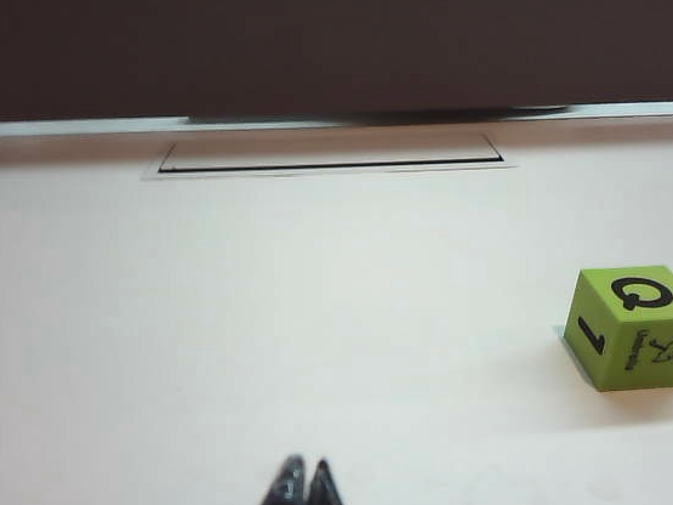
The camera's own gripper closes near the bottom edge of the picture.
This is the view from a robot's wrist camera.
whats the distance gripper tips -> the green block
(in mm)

249 mm

